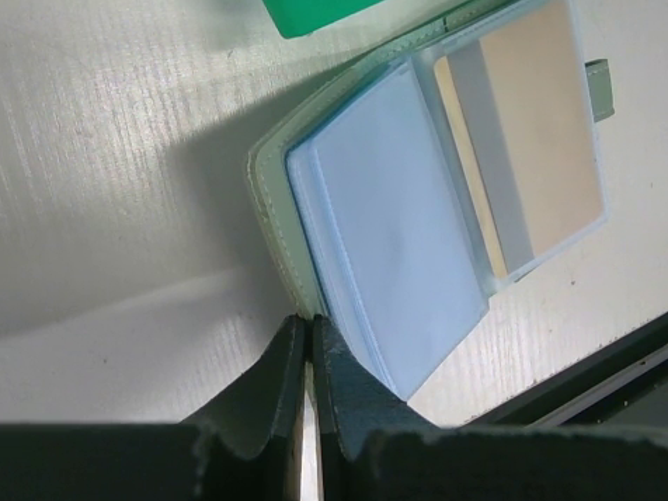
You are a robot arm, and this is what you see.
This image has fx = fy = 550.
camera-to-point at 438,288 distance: 18.1 cm.
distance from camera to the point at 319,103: 15.3 cm.
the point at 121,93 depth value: 13.7 cm.
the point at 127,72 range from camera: 13.7 cm.
